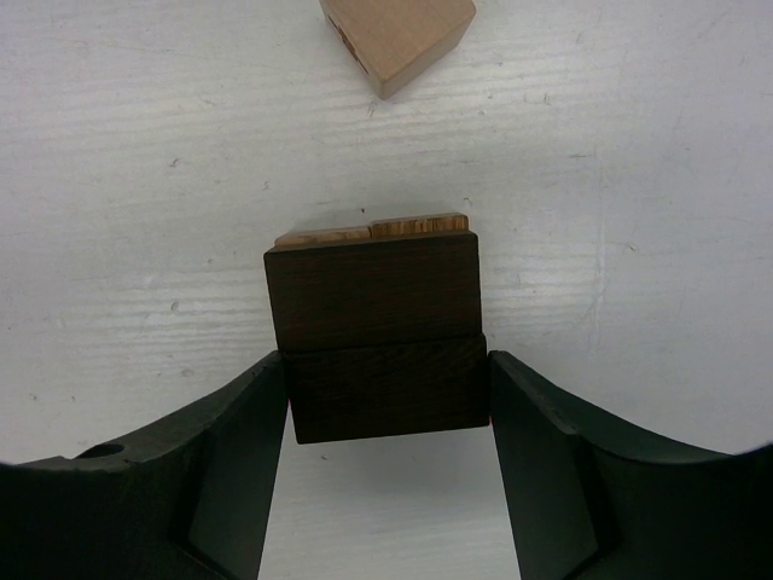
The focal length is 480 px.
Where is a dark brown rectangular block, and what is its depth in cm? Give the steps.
Position in the image: (390, 290)
Endpoints: (271, 302), (479, 282)
Span in the image = sqrt((479 - 271)**2 + (302 - 282)**2) = 209 px
True span ~ 5.8 cm
Distance from the camera = focal length * true span / span in the image = 480 * 5.8 / 209 = 13.3 cm
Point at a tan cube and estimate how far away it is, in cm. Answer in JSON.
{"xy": [395, 36], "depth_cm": 11.7}
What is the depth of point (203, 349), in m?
0.165
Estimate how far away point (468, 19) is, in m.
0.117
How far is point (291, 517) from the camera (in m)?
0.182
